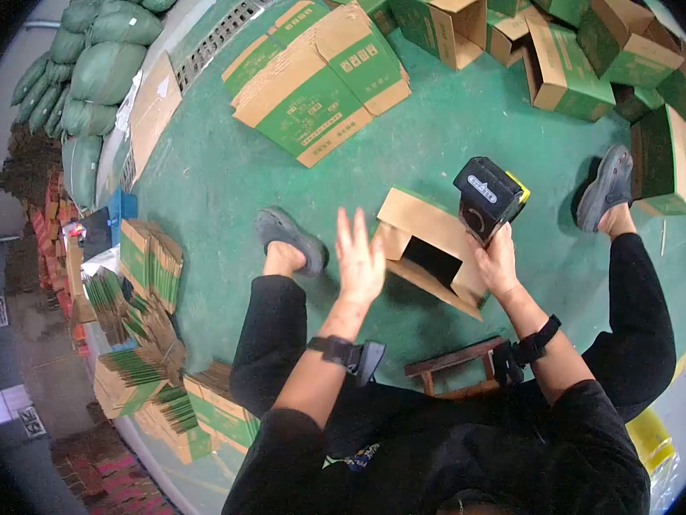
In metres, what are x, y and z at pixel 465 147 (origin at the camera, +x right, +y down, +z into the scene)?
(0.297, -0.268, 0.552)

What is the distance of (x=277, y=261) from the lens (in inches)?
24.80

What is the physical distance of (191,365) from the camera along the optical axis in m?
1.105

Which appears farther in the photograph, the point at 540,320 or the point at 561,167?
the point at 561,167

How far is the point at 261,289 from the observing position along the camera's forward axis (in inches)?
22.74

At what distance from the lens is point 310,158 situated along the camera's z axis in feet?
2.254

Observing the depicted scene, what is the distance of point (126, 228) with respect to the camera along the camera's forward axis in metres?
0.910

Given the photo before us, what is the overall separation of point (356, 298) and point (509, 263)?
0.737 feet

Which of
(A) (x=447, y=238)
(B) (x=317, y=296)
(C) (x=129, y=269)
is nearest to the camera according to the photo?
(A) (x=447, y=238)

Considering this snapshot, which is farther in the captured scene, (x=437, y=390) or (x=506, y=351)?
(x=437, y=390)

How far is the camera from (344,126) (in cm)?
62.6

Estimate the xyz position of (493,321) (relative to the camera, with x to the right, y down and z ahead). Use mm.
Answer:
(366, 157, 554)

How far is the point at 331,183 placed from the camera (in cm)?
69.4

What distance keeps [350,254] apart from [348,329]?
10.7 cm

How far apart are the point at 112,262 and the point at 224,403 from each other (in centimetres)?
100.4

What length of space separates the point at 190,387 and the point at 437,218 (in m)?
1.012

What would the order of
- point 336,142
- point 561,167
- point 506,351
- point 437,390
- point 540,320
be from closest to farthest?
1. point 540,320
2. point 506,351
3. point 561,167
4. point 437,390
5. point 336,142

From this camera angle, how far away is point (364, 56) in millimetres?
462

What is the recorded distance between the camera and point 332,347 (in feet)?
1.097

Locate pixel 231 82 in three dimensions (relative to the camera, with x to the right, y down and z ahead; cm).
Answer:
(-33.2, -51.1, 59.8)

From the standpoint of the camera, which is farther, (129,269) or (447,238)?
(129,269)

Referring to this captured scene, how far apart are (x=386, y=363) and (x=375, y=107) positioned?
0.679 m

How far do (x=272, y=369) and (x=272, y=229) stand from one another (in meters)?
0.405
